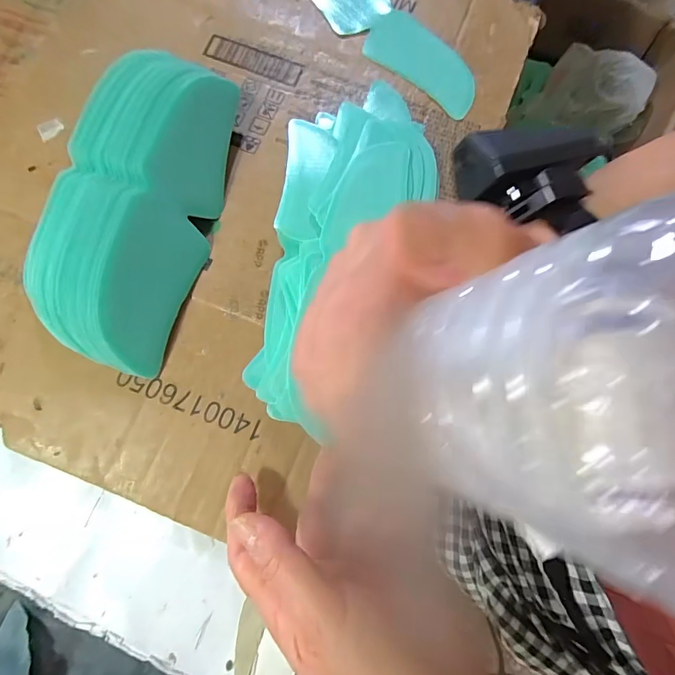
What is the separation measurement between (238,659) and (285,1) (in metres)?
0.519

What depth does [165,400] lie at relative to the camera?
28.2cm

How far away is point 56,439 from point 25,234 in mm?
168

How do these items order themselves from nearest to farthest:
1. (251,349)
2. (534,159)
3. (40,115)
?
1. (534,159)
2. (251,349)
3. (40,115)

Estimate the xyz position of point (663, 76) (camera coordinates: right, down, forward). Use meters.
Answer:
(0.751, -0.600, 0.942)

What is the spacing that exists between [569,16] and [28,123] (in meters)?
1.150

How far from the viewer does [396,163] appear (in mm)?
320

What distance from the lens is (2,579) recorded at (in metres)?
0.259

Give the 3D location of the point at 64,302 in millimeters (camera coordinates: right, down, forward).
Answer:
(-178, -23, 267)

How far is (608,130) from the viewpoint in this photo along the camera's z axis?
3.254ft

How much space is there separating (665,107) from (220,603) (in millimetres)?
1294

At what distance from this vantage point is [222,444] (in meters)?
0.275

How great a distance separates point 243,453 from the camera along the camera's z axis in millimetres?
273

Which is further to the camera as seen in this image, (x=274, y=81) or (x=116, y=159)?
(x=274, y=81)

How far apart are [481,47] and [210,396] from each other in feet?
1.277

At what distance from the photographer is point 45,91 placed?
357 millimetres

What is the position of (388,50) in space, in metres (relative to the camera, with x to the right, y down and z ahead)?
(0.045, -0.254, 0.363)

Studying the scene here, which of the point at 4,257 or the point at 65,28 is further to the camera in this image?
the point at 65,28

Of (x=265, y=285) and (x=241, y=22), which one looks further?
(x=241, y=22)

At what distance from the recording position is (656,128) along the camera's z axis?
96.0cm

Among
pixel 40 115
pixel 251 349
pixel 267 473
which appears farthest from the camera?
pixel 40 115

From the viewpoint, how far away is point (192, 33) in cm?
37.5

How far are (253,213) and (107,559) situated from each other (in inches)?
10.37
